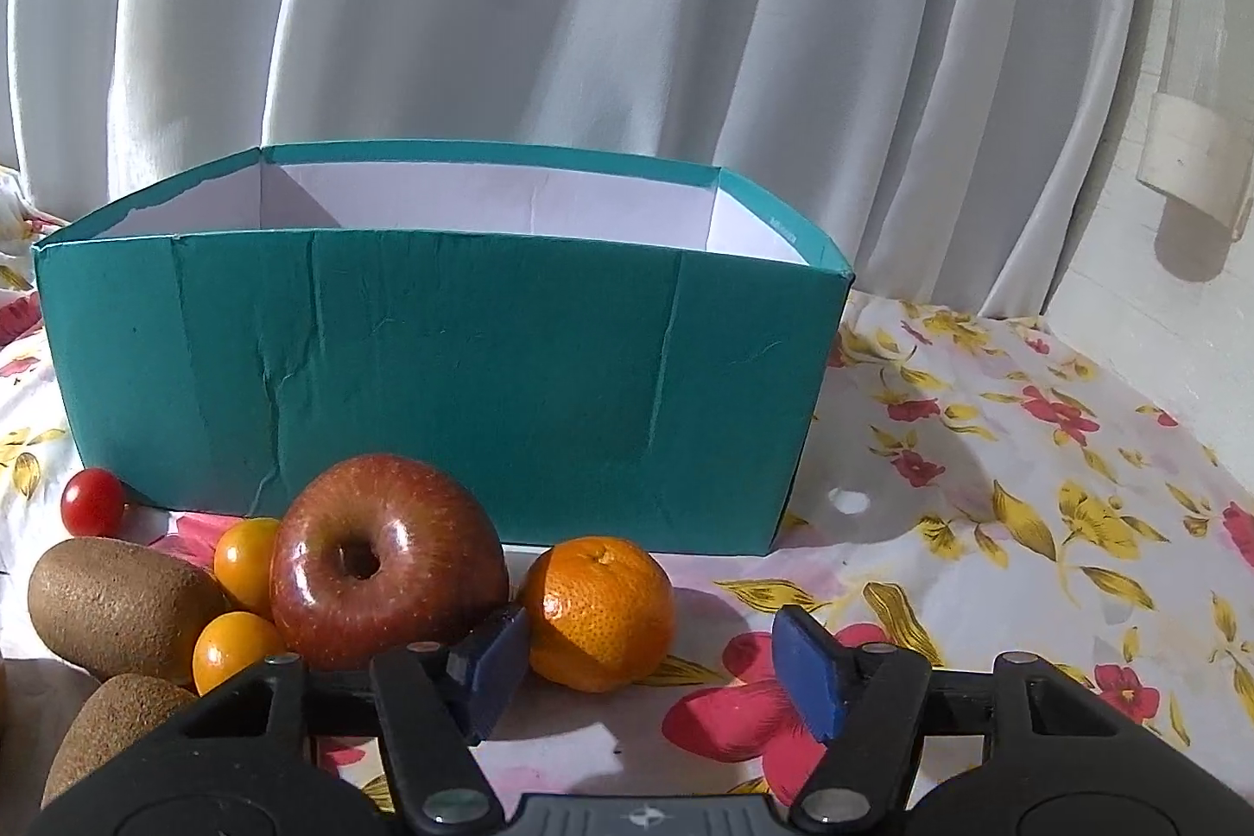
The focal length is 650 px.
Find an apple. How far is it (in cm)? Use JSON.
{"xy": [385, 553], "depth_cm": 14.5}
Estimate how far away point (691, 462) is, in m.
0.21
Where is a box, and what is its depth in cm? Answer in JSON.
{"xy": [601, 338], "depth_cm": 18.1}
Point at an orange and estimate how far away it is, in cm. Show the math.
Location: (601, 604)
Endpoints: (584, 537), (613, 689)
Apparent size = √((613 - 584)² + (689 - 537)²) = 155 px
Physical size ≈ 4.2 cm
Distance = focal length · physical size / apparent size = 650 · 4.2 / 155 = 17.6 cm
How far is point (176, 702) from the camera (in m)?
0.11
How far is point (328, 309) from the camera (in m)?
0.17
